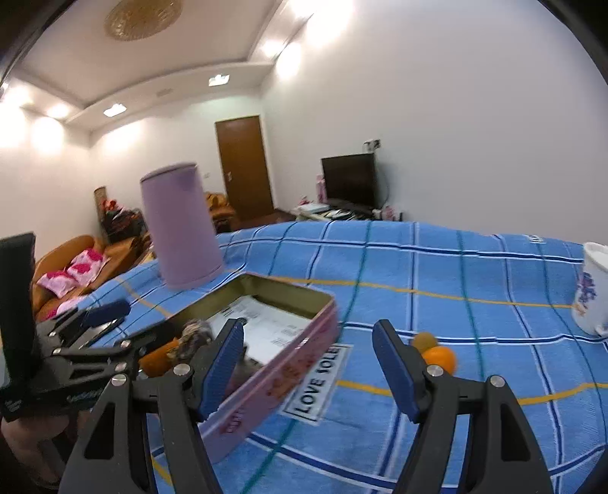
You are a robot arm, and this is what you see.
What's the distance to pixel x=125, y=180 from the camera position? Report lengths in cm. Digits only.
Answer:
311.0
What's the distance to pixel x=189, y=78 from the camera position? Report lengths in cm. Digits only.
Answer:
249.1
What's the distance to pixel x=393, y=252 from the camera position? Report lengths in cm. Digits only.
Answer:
34.3
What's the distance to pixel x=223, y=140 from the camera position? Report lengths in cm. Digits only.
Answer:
369.0
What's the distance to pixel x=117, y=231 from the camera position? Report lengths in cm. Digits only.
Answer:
289.1
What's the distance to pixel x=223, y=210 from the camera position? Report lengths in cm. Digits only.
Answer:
339.2
